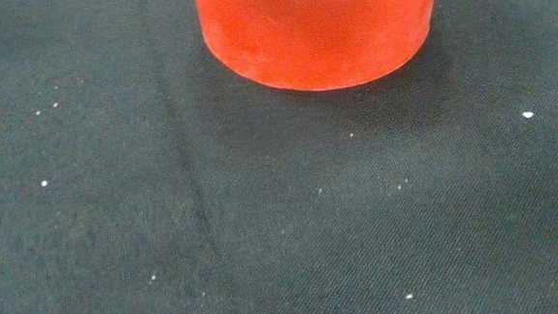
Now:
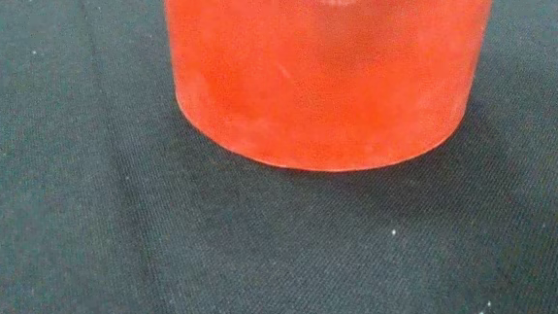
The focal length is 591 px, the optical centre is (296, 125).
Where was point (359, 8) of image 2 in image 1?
out of view
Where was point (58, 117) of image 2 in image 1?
[118, 51]
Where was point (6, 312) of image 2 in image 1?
[98, 188]
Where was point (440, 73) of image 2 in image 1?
[391, 16]
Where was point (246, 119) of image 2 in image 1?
[250, 54]
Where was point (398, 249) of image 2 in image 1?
[353, 146]
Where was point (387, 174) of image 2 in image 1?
[355, 91]
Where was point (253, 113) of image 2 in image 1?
[255, 50]
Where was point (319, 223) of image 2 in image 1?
[301, 128]
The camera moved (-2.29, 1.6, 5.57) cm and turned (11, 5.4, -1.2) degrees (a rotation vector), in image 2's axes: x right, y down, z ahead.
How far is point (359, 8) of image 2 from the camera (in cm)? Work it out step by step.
In image 1: out of view, so can't triangulate
Depth ≈ 13.0 cm
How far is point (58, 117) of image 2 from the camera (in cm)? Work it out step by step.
In image 1: (118, 51)
Lens distortion: small
With the camera's turn undone = (118, 51) rotated by (-11, -5.4, 1.2) degrees = (57, 160)
Disparity in y = 160 - 117 = 43 px
Pixels from centre = 160 - 125 = 35 px
Depth = (focal length * move down - pixels from centre * move ahead) / disparity = (591 * 1.6 - 35 * 5.57) / 43 = (945.6 - 194.95) / 43 = 750.65 / 43 = 17.5 cm
